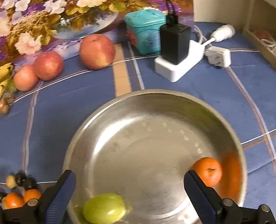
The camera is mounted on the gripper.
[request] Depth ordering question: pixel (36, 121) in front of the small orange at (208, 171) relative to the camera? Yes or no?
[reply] No
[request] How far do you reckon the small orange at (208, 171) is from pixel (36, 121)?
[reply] 30.6 centimeters
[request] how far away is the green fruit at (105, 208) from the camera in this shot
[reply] 13.3 centimeters
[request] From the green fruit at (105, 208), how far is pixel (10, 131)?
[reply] 29.6 centimeters
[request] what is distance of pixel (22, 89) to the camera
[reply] 29.6 centimeters
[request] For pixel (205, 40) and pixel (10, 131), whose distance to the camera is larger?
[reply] Pixel (205, 40)
